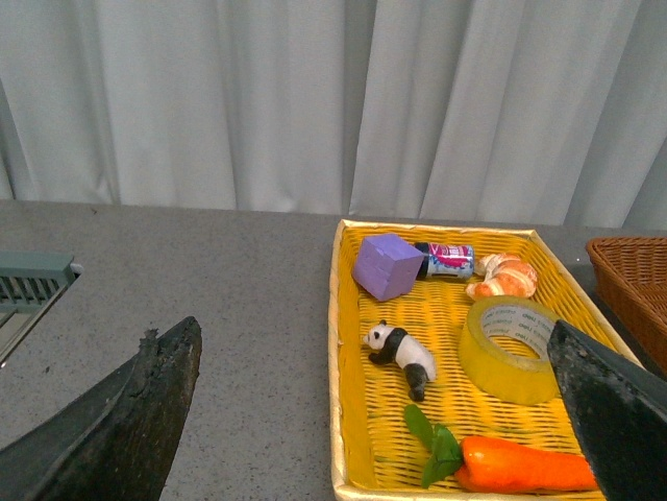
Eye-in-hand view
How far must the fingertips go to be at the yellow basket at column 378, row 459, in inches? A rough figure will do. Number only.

12

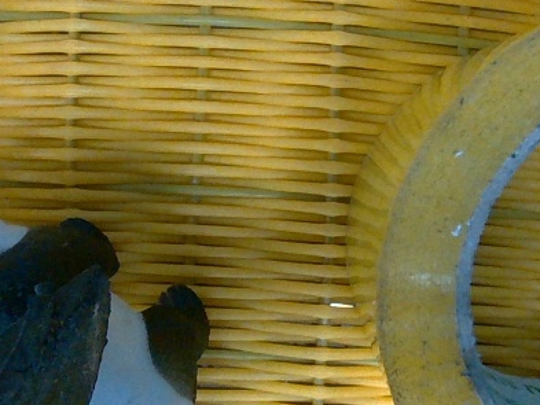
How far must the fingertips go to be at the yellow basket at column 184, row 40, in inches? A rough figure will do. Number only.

3

